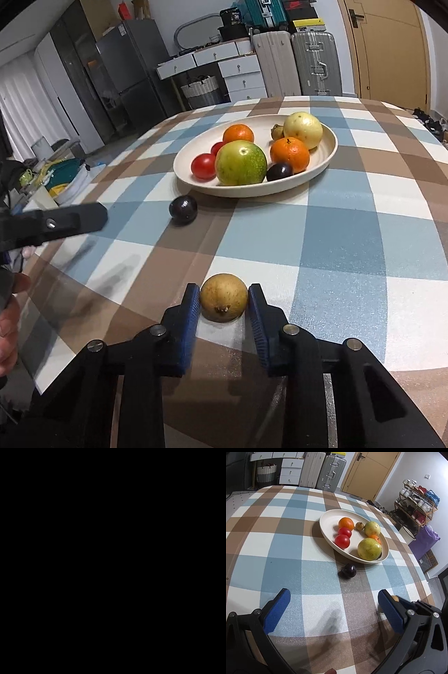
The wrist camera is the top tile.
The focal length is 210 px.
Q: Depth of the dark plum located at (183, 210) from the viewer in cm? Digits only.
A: 21.1
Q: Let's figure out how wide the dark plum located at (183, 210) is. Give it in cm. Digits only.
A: 2.9
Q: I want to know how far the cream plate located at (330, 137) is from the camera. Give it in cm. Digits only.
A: 22.8
